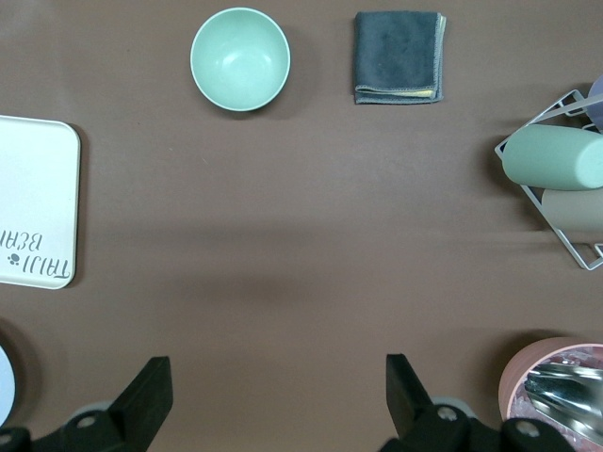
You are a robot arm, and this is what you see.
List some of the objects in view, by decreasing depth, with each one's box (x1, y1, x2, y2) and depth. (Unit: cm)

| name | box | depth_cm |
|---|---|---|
| white tray | [0, 116, 80, 289] | 57.0 |
| mint green bowl | [190, 8, 290, 111] | 52.6 |
| folded blue-gray cloth | [353, 11, 446, 105] | 50.9 |
| pink bowl | [498, 337, 603, 420] | 48.7 |
| white wire rack | [495, 89, 603, 270] | 44.8 |
| green cup | [502, 124, 603, 190] | 41.9 |

